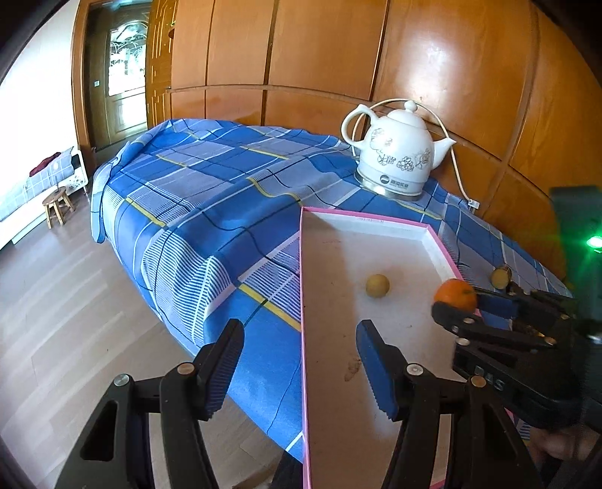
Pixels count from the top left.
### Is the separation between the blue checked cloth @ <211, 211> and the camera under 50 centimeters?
Yes.

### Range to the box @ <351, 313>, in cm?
That's 21.0 centimeters.

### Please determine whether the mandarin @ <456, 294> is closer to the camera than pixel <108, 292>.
Yes.

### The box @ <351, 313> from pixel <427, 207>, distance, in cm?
Around 33.8 centimeters, point to point.

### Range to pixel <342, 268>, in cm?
It's 25.1 centimeters away.

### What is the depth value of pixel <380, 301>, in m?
The depth is 0.224 meters.

